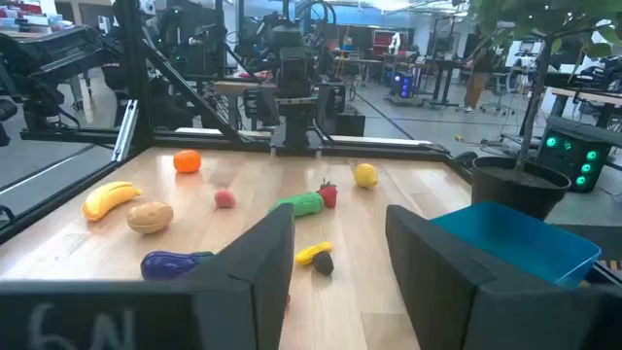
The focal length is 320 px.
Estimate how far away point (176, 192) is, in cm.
54.4
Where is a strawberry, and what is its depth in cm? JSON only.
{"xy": [327, 191], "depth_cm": 52.7}
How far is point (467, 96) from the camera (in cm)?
504.5
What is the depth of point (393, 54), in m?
4.851
